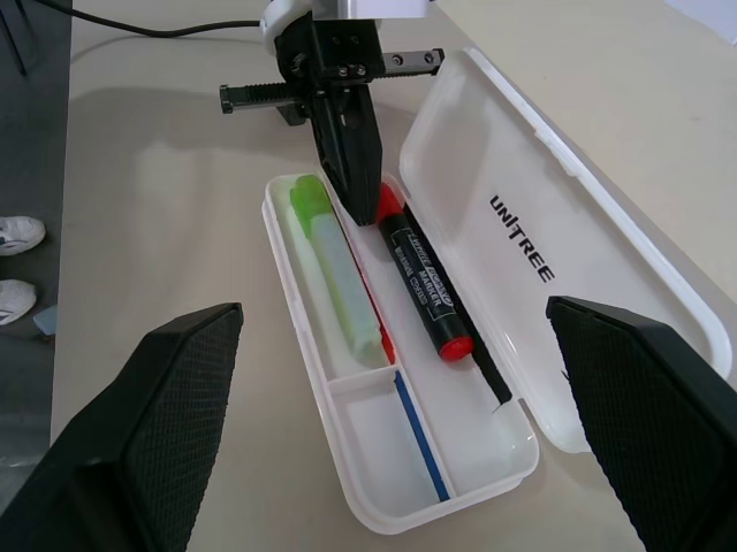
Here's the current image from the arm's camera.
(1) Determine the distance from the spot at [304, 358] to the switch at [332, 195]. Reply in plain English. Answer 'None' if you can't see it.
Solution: None
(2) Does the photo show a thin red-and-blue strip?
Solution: Yes
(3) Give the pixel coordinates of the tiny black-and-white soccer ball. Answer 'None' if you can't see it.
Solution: None
